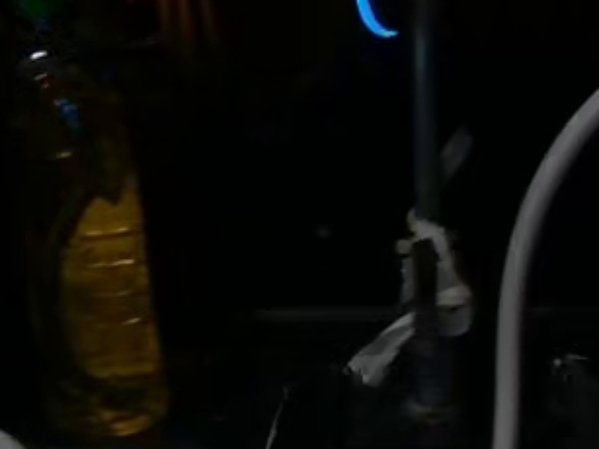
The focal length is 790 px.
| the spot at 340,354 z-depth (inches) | 21 |
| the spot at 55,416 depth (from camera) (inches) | 20 |
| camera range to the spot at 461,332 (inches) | 16 |
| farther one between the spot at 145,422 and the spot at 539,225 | spot at 145,422 |
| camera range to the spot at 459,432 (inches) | 18 |
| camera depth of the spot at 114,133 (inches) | 19 |
